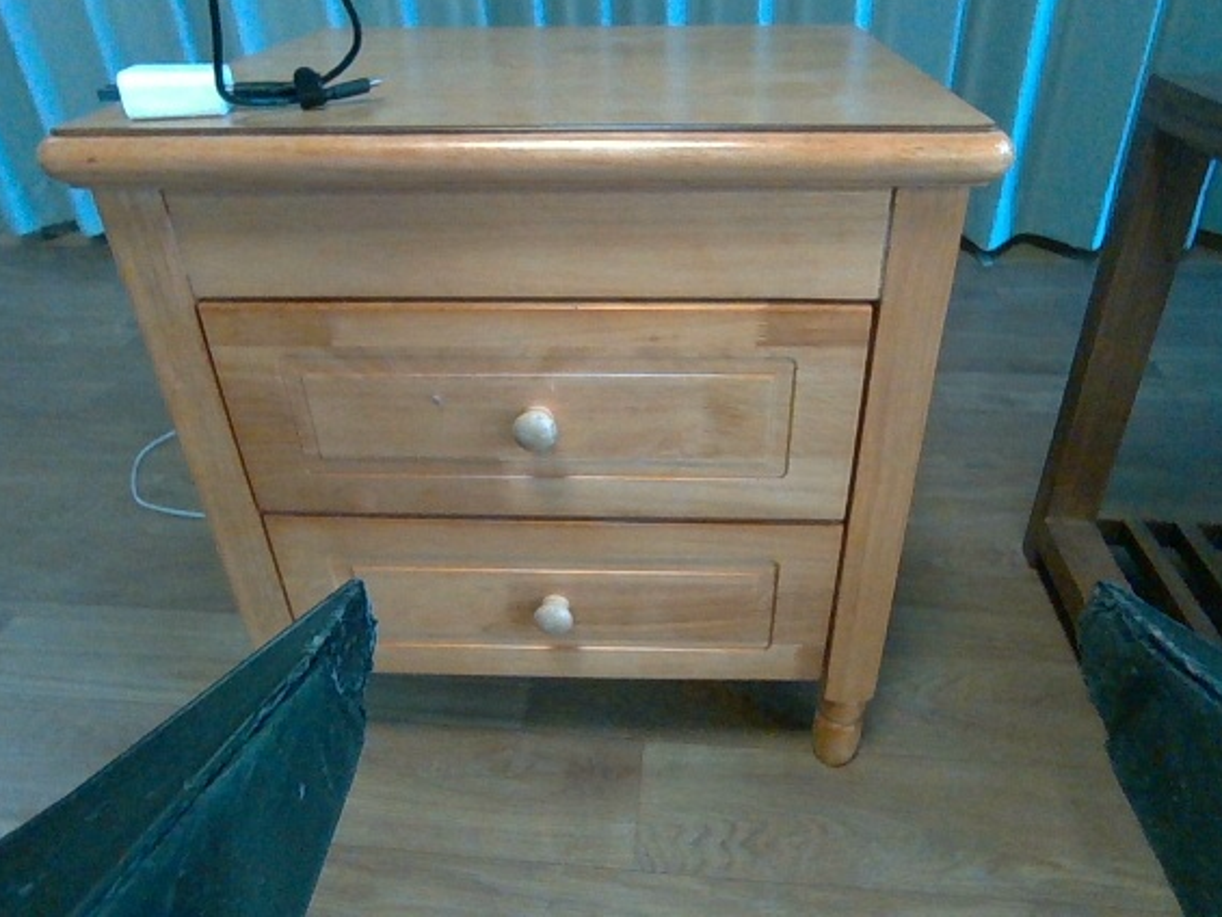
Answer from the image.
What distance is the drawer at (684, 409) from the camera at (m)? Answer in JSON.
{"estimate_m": 0.494}
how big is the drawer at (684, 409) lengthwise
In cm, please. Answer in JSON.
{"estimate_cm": 36.7}
